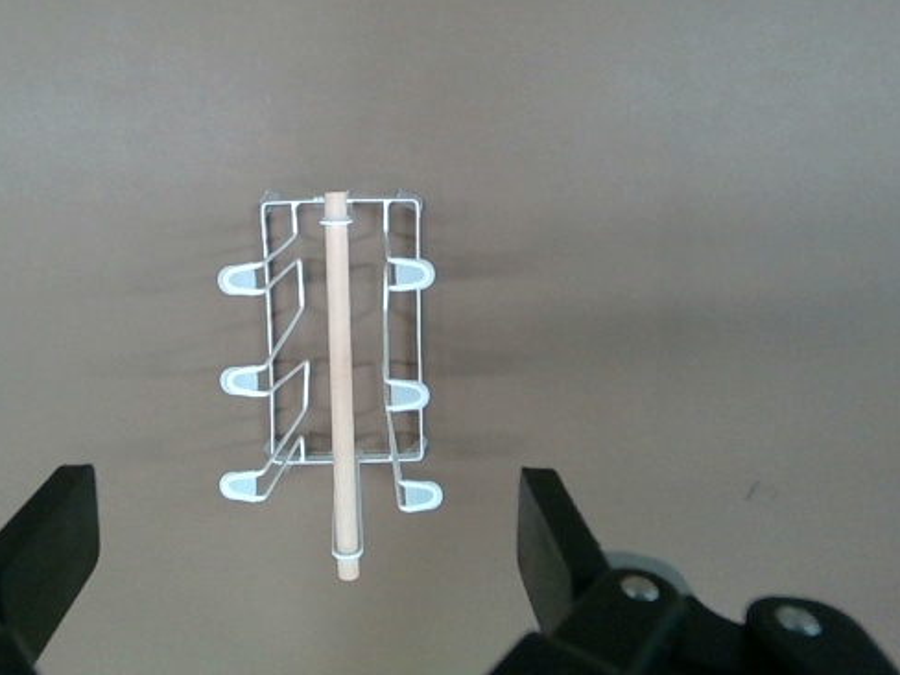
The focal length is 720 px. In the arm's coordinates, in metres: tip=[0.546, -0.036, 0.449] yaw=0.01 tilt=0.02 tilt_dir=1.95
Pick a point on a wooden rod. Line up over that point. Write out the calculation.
Wooden rod: pixel (336, 214)
Where the gripper would land: (340, 312)
Offset right in the image ≈ 0.000 m
Offset up in the image ≈ 0.060 m
Image right, in the arm's axes = (cos(yaw), sin(yaw)) = (cos(0.01), sin(0.01)) = (1.000, 0.010)
Image up, in the arm's axes = (-sin(yaw), cos(yaw)) = (-0.010, 1.000)
Move = offset right * image right + offset up * image up = 0.000 * (1.000, 0.010) + 0.060 * (-0.010, 1.000) = (-0.001, 0.060) m
New position = tip + move = (0.546, -0.036) + (-0.001, 0.060) = (0.545, 0.024) m
Length of the move = sqrt((-0.001)^2 + 0.060^2) = 0.060 m
Lined up before the move (within 0.02 m)? 0.060 >= 0.02, so no
